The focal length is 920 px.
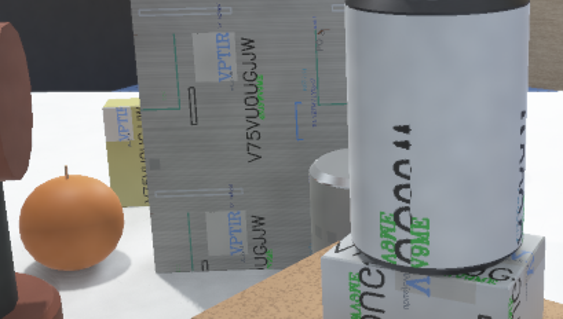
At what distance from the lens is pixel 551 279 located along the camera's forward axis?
0.641 meters

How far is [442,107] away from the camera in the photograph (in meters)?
0.340

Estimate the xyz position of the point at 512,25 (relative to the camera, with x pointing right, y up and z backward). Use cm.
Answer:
(8.7, 5.1, -33.9)

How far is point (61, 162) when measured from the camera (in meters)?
0.968

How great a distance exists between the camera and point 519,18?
342 millimetres

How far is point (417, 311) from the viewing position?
375 millimetres

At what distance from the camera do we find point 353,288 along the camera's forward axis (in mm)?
387

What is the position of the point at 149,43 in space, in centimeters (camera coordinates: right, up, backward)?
(-9.0, 8.0, -64.1)

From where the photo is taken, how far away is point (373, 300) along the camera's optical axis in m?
0.384

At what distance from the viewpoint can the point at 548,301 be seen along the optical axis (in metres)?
0.424

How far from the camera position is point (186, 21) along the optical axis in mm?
635

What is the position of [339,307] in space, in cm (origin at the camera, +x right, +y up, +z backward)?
(2.5, -6.3, -39.4)
